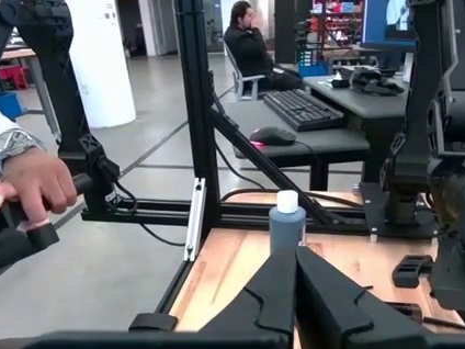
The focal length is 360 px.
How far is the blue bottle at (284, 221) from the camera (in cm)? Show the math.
Real span ≈ 4.6 cm
Edge pixels: (270, 221), (305, 221)
Span in pixels = 305 - 270 = 35 px
Distance = focal length × real span / span in pixels = 360 × 4.6 / 35 = 47.3 cm
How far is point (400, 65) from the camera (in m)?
1.227
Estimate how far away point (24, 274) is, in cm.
187.7
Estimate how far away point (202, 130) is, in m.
0.613
